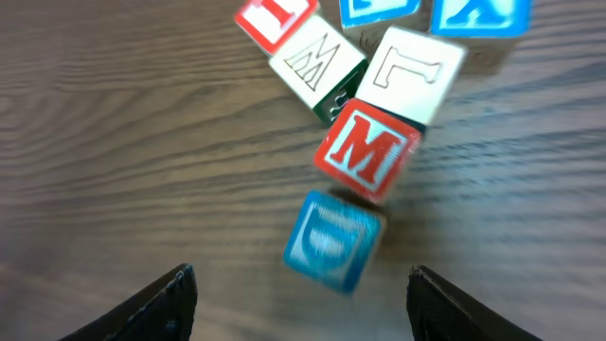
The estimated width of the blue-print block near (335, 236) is 0.03 meters.
